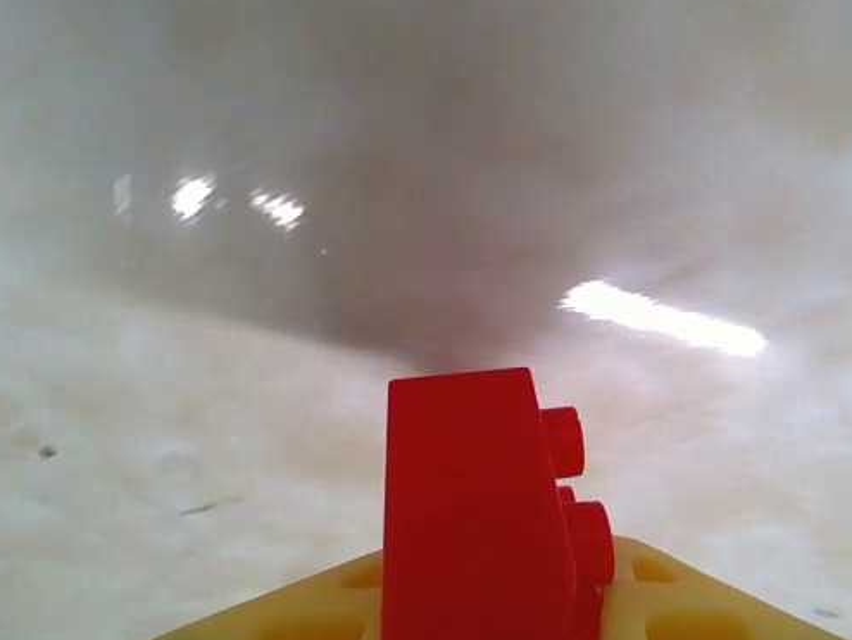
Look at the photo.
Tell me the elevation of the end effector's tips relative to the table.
0.036 m
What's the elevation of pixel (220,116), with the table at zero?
0.000 m
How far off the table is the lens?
0.094 m
